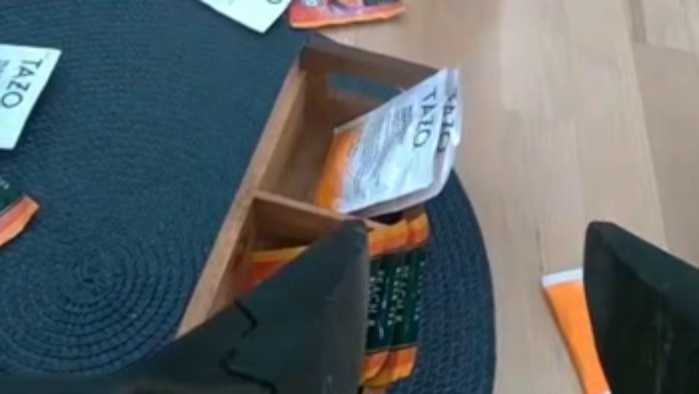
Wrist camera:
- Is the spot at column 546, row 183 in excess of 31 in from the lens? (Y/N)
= N
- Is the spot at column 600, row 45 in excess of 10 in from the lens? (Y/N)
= Y
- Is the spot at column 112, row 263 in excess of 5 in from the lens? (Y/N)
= Y
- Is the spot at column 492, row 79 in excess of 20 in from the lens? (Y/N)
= N
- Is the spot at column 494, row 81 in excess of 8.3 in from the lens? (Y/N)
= Y
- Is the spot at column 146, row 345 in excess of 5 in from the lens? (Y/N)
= Y
